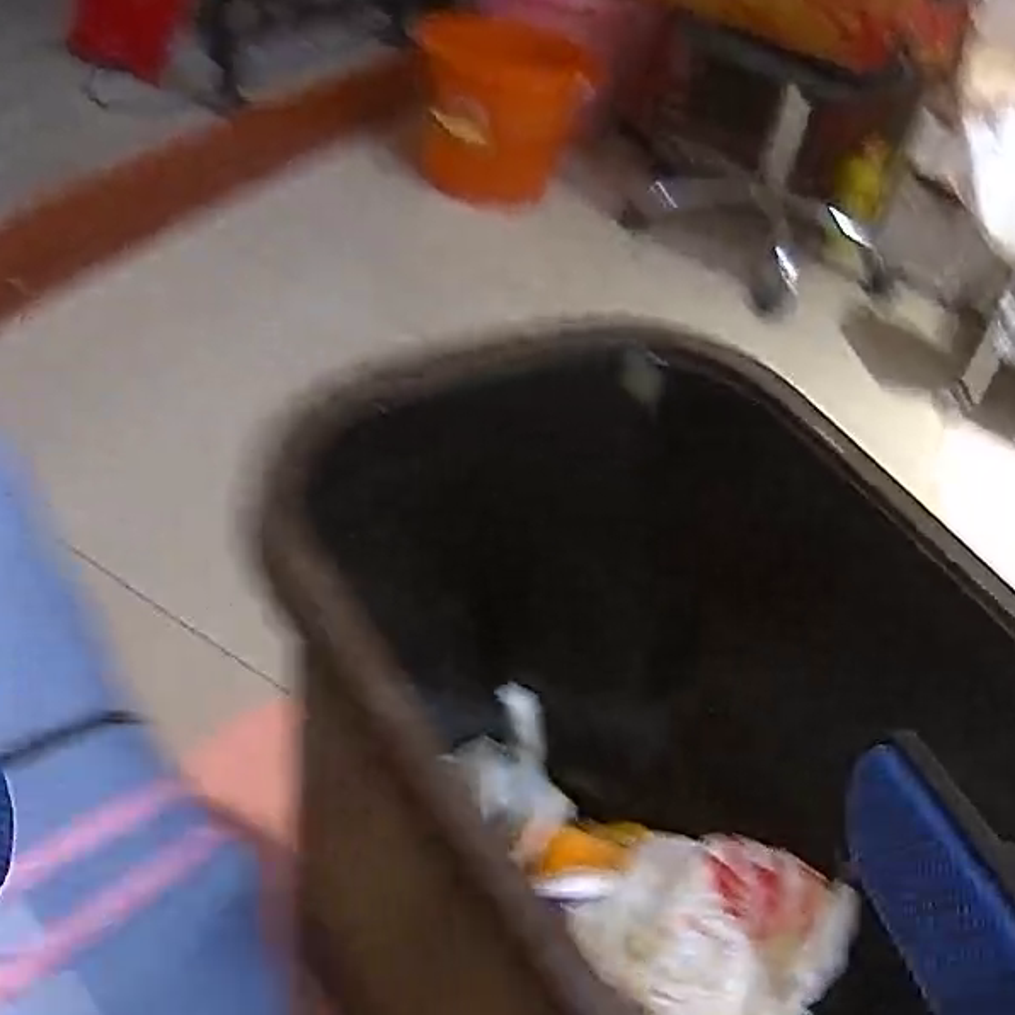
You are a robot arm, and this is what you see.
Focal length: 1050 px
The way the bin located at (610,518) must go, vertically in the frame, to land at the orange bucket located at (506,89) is up.
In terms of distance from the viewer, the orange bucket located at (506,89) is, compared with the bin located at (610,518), farther.
